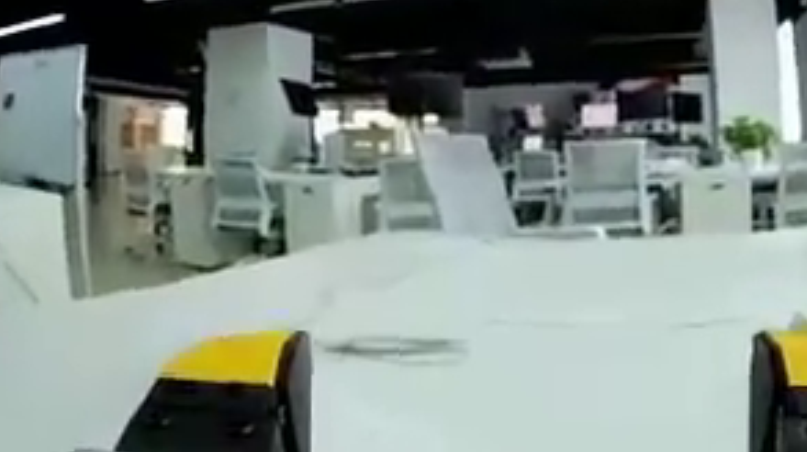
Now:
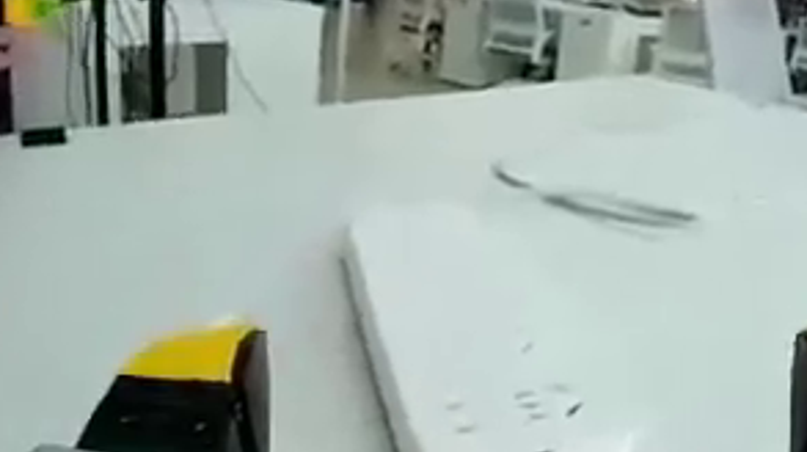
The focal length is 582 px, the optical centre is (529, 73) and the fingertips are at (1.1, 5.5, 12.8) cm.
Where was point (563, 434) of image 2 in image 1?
out of view
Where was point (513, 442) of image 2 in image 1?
out of view
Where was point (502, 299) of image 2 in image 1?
[344, 412]
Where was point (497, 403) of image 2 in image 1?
out of view
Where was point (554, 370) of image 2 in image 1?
[399, 449]
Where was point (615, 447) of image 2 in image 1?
out of view
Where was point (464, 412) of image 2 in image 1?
out of view
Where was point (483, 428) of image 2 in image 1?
out of view
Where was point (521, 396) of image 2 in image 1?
out of view
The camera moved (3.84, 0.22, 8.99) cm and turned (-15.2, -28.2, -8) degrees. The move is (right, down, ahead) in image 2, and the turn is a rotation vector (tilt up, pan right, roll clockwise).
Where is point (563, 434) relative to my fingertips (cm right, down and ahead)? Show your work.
Same point in image 1: out of view, so can't triangulate
Estimated depth ~ 15.8 cm
Right of the camera ~ 1.1 cm
Down from the camera ~ 11.4 cm
From the fingertips = (right, down, depth) - fingertips = (1.1, 11.4, 15.8) - (1.1, 5.5, 12.8) = (0.0, 5.9, 3.0) cm
Between the fingers? no
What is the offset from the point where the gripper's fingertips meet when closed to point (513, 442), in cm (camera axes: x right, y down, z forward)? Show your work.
Same point in image 1: out of view, so can't triangulate
Estimated depth ~ 15.2 cm
Right of the camera ~ -0.5 cm
Down from the camera ~ 11.3 cm
From the fingertips = (right, down, depth) - fingertips = (-0.5, 11.3, 15.2) - (1.1, 5.5, 12.8) = (-1.6, 5.8, 2.4) cm
Between the fingers? no
